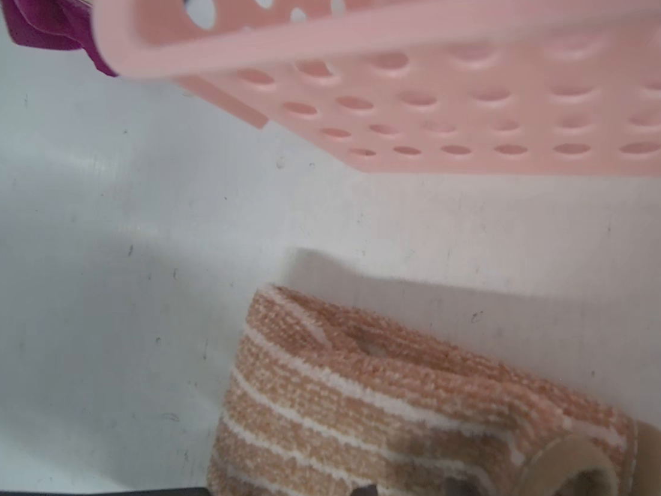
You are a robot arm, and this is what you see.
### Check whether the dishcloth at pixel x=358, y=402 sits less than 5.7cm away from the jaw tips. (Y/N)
Y

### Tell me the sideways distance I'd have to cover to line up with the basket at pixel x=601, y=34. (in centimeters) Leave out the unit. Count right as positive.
3.0

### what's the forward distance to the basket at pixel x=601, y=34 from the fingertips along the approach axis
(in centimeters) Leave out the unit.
0.5

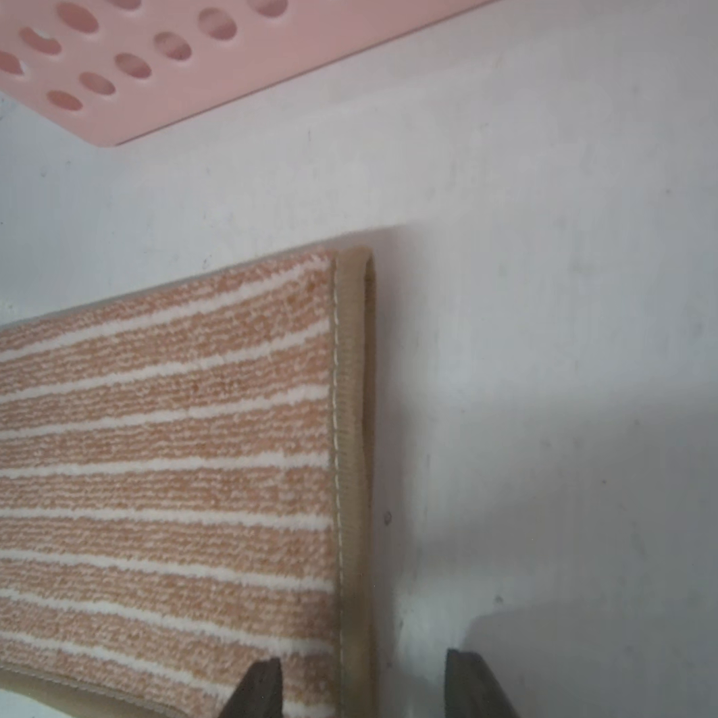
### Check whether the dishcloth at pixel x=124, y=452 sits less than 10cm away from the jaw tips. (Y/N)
Y

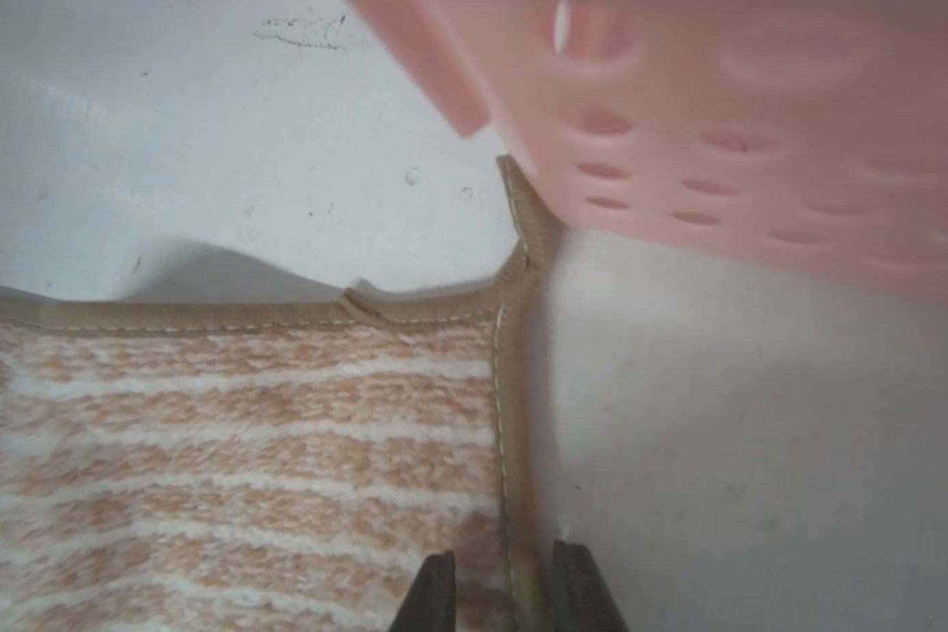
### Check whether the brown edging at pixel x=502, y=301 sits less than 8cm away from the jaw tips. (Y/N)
Y

